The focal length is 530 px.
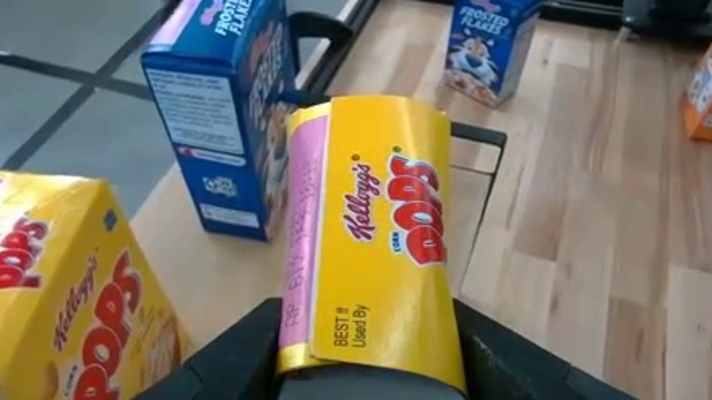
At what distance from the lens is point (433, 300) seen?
0.086m

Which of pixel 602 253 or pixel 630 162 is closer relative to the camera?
pixel 602 253

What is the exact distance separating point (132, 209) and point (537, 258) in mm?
1446

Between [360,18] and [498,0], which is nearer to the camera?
[498,0]

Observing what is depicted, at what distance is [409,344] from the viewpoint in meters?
0.079

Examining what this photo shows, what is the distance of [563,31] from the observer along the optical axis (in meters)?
0.694

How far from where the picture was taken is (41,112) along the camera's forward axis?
1.963 metres

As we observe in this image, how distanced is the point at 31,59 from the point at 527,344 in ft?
8.645

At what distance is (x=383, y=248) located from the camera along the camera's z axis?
0.293 ft

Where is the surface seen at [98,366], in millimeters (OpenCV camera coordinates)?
(-91, 59, 176)

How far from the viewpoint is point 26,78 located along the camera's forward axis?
210.8cm

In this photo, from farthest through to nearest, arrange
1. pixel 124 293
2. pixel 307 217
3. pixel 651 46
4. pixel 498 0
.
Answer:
1. pixel 651 46
2. pixel 498 0
3. pixel 124 293
4. pixel 307 217

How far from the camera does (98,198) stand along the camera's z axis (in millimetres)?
168

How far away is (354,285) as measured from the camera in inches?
3.31

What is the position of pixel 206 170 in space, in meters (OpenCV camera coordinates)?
(-0.075, -0.014, 0.260)

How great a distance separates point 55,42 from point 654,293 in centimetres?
253.9

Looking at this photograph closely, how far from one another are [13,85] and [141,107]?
24.31 inches

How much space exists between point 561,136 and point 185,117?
1.461 feet

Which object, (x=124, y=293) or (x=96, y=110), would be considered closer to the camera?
(x=124, y=293)

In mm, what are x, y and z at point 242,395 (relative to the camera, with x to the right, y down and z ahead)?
(-15, 25, 65)

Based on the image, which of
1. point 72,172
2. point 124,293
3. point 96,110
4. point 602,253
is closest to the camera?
point 124,293

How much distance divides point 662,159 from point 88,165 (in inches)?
68.23

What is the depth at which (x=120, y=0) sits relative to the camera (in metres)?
2.507
